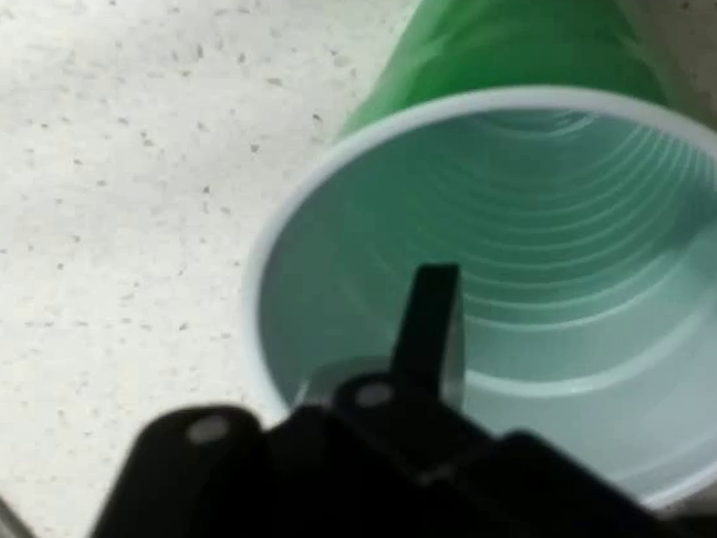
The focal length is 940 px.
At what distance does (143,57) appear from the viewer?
262mm

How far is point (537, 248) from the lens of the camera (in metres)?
0.21

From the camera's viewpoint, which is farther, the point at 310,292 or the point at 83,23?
the point at 83,23

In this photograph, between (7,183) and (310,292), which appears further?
(7,183)

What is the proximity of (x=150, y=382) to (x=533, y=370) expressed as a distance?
17.9 cm

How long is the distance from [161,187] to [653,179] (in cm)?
14.8

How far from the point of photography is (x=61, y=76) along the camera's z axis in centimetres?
26.9

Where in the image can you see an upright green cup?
(531,27)

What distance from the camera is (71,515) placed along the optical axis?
0.39 metres

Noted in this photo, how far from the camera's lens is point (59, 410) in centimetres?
35.6

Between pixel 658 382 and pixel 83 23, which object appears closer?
pixel 658 382

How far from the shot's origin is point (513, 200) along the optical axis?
0.22 m

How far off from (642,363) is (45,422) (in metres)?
0.24

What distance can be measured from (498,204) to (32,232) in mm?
155

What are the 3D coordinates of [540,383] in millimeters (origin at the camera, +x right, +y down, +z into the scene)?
(38, 24, 195)

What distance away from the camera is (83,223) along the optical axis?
301 millimetres

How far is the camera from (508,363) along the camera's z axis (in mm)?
199

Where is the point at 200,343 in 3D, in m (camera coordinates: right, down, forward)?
(-0.050, 0.024, 0.327)
